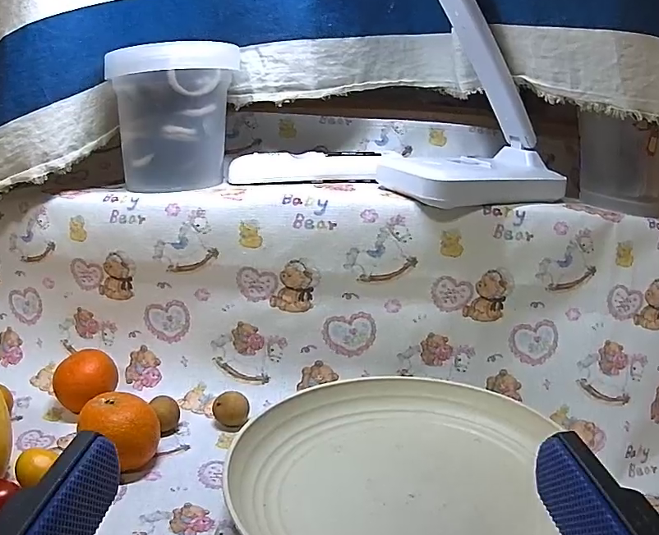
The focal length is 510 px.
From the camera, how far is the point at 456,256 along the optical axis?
12.83 inches

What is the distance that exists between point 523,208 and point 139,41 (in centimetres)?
32.7

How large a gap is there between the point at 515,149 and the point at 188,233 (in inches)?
9.85

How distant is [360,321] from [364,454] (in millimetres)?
96

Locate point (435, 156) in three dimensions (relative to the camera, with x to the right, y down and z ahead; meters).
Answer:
(0.091, -0.096, 0.421)

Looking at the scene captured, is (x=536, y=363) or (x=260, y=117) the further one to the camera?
(x=260, y=117)

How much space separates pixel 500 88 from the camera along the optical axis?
33.4 cm

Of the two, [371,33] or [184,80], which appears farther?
[371,33]

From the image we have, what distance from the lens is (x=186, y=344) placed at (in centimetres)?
35.6

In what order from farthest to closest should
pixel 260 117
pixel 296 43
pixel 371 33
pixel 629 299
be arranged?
1. pixel 260 117
2. pixel 371 33
3. pixel 296 43
4. pixel 629 299

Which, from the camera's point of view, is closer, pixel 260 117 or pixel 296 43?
pixel 296 43

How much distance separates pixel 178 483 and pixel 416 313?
0.189 meters

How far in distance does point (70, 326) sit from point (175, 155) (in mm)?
159

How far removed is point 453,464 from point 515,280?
0.132 metres

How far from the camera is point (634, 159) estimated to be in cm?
31.6

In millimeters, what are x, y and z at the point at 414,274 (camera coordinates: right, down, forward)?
(56, 4, 332)

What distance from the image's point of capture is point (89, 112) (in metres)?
0.339

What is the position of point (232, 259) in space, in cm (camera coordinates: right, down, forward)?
(-6.5, -0.5, 33.6)

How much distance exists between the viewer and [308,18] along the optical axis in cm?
34.2

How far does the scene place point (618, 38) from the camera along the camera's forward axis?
25.1 cm

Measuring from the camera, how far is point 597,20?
0.839 ft

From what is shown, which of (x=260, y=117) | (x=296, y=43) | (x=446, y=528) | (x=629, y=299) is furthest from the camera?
(x=260, y=117)

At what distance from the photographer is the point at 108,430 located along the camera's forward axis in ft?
0.812
